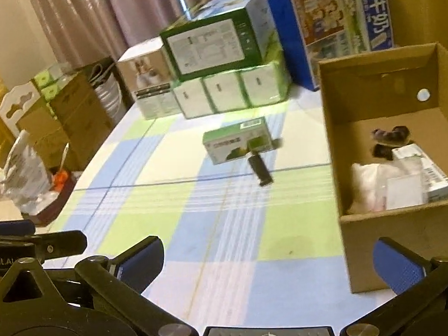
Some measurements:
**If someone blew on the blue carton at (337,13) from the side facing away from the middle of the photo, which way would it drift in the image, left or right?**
left

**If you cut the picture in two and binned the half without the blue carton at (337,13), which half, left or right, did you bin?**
left

